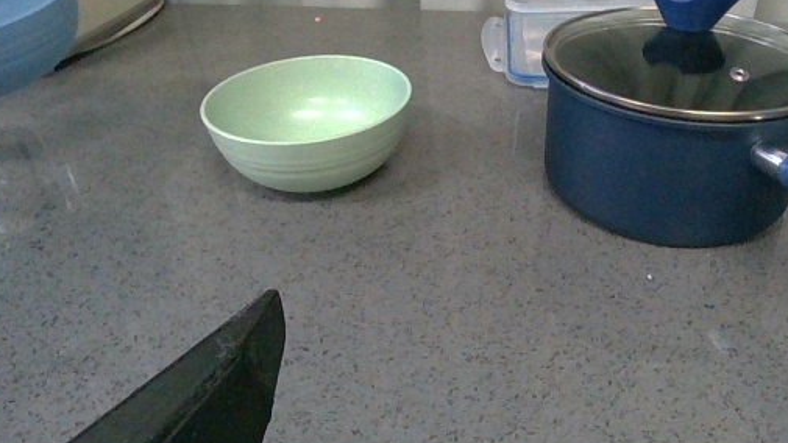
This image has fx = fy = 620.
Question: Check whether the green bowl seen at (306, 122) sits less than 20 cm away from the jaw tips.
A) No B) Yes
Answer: A

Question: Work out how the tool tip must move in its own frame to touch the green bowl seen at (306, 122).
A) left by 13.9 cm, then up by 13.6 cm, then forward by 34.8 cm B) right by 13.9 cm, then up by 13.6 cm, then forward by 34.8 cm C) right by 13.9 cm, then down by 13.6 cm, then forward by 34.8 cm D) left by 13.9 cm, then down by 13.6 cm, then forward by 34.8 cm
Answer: D

